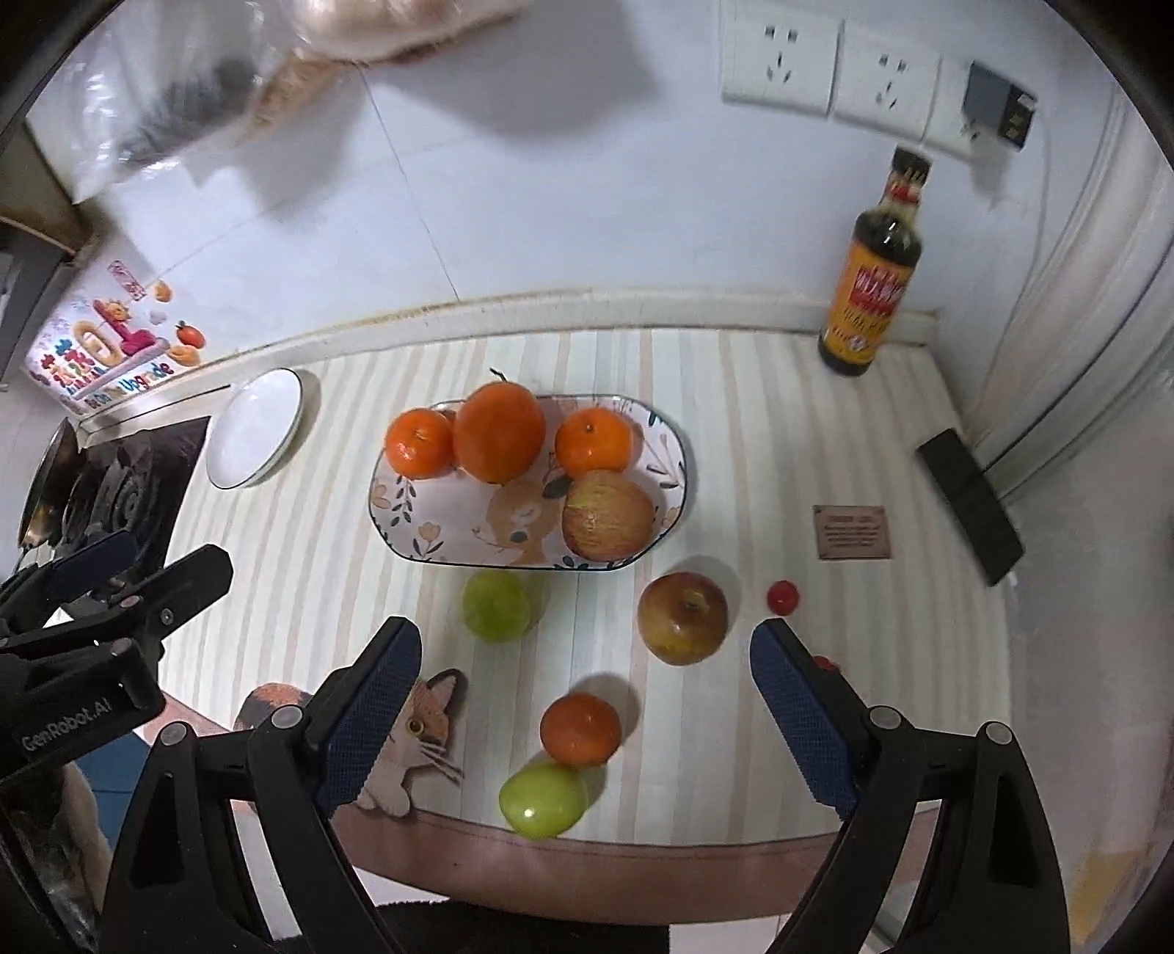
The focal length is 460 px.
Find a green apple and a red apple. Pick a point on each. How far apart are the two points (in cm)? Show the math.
Green apple: at (497, 606), depth: about 30.4 cm
Red apple: at (682, 618), depth: about 27.9 cm
Offset across the image: about 12.2 cm
Depth offset = 30.4 - 27.9 = 2.5 cm
Straight-line distance = sqrt(offset across the image^2 + depth offset^2) = sqrt(12.2^2 + 2.5^2) = 12.5 cm
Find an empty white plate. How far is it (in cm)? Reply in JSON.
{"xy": [254, 437], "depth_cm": 46.9}
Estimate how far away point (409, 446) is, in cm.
36.1
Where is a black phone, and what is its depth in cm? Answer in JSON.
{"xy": [968, 496], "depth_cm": 32.2}
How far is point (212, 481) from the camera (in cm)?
42.3
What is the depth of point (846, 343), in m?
0.367
